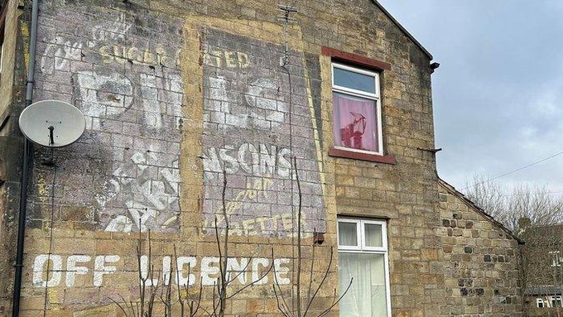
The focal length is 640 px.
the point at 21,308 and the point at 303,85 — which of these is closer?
the point at 21,308

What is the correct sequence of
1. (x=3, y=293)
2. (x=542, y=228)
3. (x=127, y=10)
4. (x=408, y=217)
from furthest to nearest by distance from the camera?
1. (x=542, y=228)
2. (x=408, y=217)
3. (x=127, y=10)
4. (x=3, y=293)

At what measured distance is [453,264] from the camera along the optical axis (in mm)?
11603

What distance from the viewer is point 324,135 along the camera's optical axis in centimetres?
1056

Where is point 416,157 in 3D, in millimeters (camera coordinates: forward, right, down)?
(11605, 2491, -15)

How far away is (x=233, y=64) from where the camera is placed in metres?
9.96

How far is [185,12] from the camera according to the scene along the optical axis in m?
9.73

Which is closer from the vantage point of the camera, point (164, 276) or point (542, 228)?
point (164, 276)

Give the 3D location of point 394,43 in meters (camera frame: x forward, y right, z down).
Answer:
(12.08, 2.16, -2.20)

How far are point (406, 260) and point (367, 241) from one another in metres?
0.81

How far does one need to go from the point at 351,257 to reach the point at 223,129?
3.05 meters

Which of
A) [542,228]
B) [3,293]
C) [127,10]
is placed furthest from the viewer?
[542,228]

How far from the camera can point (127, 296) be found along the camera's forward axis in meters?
8.36

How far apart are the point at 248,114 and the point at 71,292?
12.0ft

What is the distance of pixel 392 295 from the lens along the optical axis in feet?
34.9

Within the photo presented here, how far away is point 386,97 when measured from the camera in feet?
38.0

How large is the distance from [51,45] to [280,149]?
3.63m

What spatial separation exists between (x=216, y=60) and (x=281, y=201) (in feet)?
7.87

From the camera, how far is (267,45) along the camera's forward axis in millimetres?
10447

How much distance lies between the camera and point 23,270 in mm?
7793

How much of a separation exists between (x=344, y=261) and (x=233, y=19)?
14.2ft

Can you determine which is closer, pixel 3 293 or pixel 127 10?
pixel 3 293

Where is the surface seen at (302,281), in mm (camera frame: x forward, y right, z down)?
(9803, 327, 1896)
